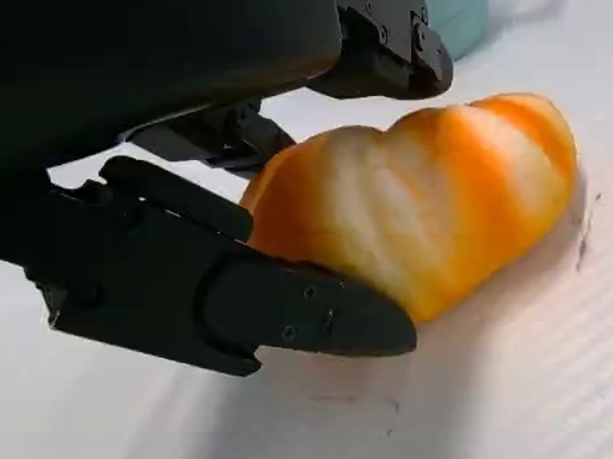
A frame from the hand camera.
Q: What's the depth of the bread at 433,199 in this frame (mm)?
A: 126mm
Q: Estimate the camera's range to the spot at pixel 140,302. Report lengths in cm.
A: 8.7cm
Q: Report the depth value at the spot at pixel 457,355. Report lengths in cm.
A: 13.2cm
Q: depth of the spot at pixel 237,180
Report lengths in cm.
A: 26.8cm
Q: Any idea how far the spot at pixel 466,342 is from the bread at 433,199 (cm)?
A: 3.9cm
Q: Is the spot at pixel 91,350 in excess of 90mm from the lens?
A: Yes
